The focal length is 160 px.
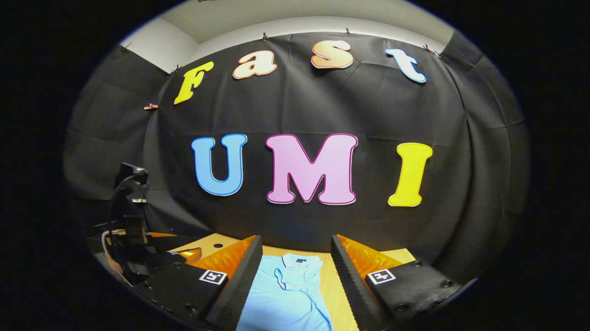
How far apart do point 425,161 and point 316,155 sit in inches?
18.77

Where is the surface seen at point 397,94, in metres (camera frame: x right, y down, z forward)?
(0.440, -0.350, 0.507)

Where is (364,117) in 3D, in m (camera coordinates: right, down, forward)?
(0.275, -0.215, 0.550)

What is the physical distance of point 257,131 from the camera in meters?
0.62

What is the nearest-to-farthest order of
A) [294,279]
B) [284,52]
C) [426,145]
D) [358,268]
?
[358,268] → [294,279] → [426,145] → [284,52]

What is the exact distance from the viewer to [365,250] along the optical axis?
101 millimetres

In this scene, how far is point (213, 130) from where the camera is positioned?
62.8 centimetres

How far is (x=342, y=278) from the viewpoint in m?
0.08

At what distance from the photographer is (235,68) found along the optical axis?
61.7 centimetres

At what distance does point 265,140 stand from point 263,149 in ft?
0.13

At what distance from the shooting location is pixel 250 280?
8.3cm

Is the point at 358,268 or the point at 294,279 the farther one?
the point at 294,279

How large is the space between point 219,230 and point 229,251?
84.5 cm

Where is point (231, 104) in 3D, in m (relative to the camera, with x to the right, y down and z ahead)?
(-0.292, -0.322, 0.629)

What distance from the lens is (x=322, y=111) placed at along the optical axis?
582mm

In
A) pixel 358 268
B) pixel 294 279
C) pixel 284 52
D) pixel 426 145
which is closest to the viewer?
pixel 358 268

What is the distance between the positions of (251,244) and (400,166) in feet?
2.03

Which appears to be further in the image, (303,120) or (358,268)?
(303,120)

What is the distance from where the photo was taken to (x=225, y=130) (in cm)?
63.1

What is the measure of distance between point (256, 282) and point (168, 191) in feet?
2.40

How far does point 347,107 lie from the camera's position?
564mm

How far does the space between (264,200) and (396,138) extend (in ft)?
2.04
